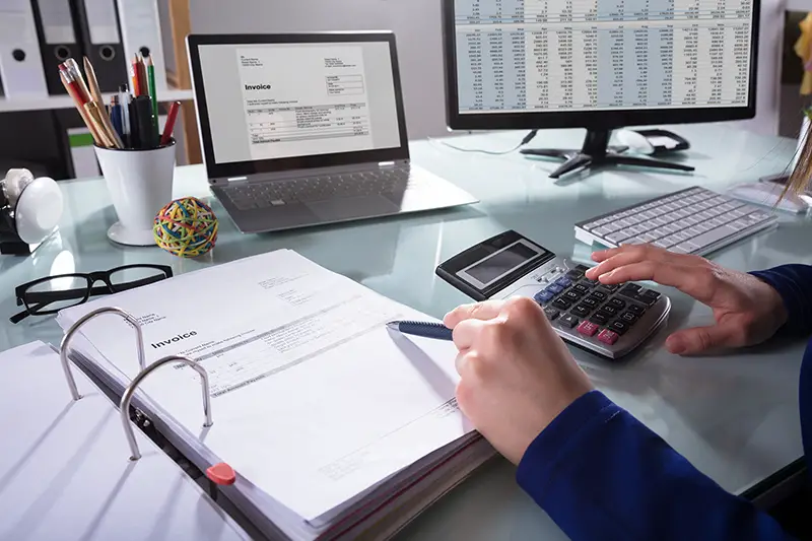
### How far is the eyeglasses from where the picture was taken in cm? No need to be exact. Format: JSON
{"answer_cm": 91}

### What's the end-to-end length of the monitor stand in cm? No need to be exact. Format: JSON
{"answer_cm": 22}

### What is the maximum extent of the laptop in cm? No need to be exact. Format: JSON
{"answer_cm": 35}

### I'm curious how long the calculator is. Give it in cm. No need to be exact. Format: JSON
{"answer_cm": 18}

